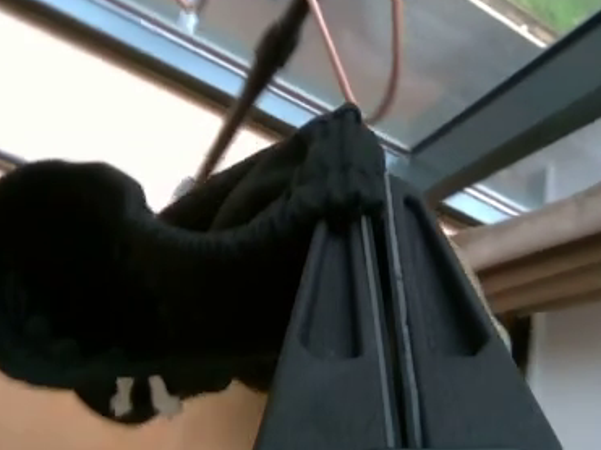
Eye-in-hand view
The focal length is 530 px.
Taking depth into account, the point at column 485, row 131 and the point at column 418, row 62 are 0.218 metres apart.
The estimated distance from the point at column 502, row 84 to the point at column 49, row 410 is 1.134 metres.
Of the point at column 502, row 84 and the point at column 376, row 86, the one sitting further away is the point at column 376, row 86.
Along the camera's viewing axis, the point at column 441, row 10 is 1.003 metres out.
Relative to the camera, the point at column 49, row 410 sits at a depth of 1.037 metres.
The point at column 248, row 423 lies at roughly 1.167 metres from the camera.
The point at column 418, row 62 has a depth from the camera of 1.161 metres.
